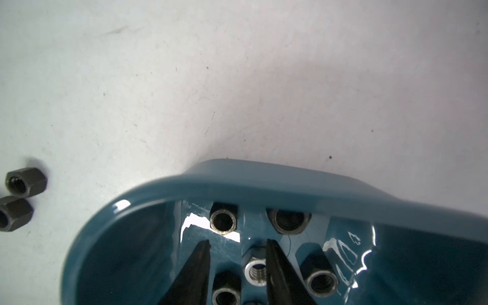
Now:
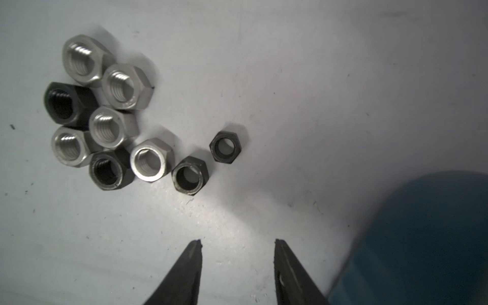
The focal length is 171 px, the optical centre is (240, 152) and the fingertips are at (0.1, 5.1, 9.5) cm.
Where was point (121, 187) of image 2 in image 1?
out of view
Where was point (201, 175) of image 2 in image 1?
out of view
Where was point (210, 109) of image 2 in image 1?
[8, 151]
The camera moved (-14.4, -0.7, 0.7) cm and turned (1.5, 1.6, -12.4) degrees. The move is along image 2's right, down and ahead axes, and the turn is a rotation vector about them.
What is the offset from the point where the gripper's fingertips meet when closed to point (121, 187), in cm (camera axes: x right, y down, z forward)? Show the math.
Match in image 1: out of view, so can't triangulate
Estimated depth ≈ 11.1 cm
Right of the camera ≈ -7.7 cm
Down from the camera ≈ 2.1 cm
Offset = (right, down, depth) − fingertips = (-7.7, 2.1, 11.1) − (0.1, 5.1, 9.5) = (-7.8, -3.0, 1.6) cm
Is that point where the fingertips would close? no
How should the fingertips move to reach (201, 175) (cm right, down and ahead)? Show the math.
Match in image 1: out of view, so can't triangulate
Estimated depth ≈ 10.6 cm
Right of the camera = (x − centre x) × depth ÷ focal length = (201 − 240) × 10.6 ÷ 171 = -2.4 cm
Down from the camera = (y − centre y) × depth ÷ focal length = (175 − 152) × 10.6 ÷ 171 = 1.4 cm
Offset = (right, down, depth) − fingertips = (-2.4, 1.4, 10.6) − (0.1, 5.1, 9.5) = (-2.5, -3.7, 1.1) cm
Is that point where the fingertips would close? no
